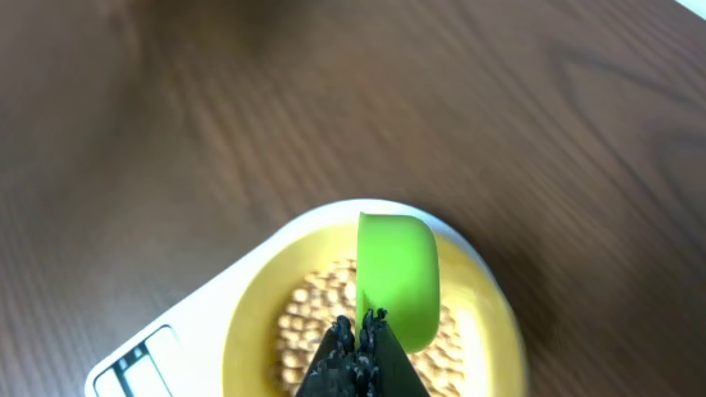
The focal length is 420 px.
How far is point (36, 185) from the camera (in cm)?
29.7
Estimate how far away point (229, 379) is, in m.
0.165
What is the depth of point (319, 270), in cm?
20.8
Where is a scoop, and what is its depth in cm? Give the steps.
Position in the image: (396, 265)
Edges: (356, 283), (438, 283)
Span in the image = 438 - 356 = 82 px
Physical span ≈ 2.3 cm
Depth = focal length * physical span / span in the image = 420 * 2.3 / 82 = 11.8 cm
